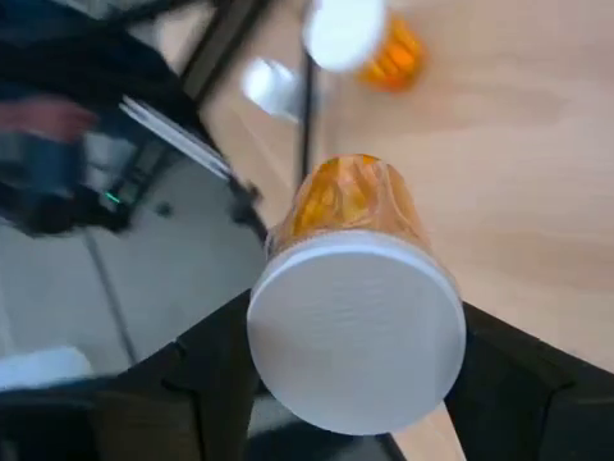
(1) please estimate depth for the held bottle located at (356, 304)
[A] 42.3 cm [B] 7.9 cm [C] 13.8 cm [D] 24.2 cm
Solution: B
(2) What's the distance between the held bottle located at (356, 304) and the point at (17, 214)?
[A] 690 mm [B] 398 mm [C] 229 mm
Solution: A
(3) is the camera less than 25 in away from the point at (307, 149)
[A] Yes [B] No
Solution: A
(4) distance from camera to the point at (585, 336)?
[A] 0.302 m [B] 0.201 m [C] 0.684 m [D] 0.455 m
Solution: B
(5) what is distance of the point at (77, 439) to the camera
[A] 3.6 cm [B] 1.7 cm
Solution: A
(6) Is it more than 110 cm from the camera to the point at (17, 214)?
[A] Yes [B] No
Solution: B
